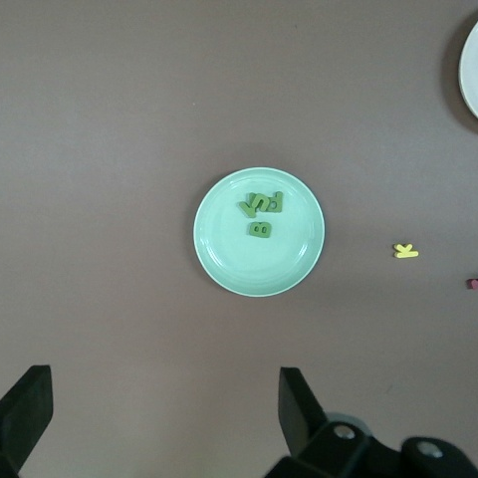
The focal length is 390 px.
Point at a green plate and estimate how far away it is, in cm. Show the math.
Position in the image: (253, 266)
Edge pixels: (193, 232), (324, 232)
Apparent span = 324 - 193 = 131 px
Physical span ≈ 20.0 cm
Distance = focal length · physical span / apparent span = 390 · 20.0 / 131 = 59.5 cm
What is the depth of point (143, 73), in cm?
58.7
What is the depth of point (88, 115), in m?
0.60
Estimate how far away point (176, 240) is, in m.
0.62
